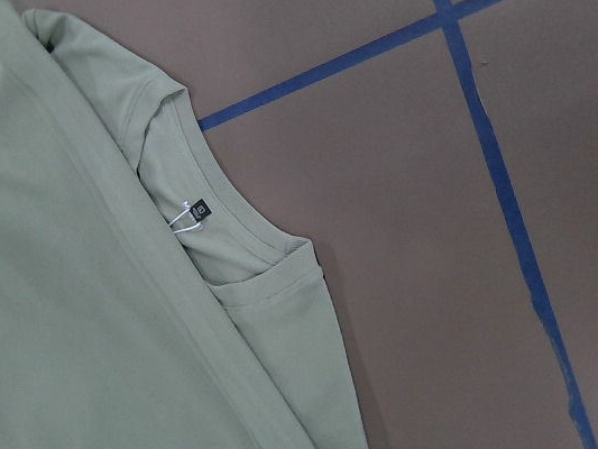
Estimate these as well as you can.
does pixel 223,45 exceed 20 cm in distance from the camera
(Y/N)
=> Y
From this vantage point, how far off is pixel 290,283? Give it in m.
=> Approximately 0.376 m
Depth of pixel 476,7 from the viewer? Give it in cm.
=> Approximately 32.5 cm
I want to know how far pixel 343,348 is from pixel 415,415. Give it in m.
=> Approximately 0.064 m
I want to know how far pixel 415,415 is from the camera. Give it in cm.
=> Approximately 35.2 cm
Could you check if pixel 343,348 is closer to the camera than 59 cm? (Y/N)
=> Y
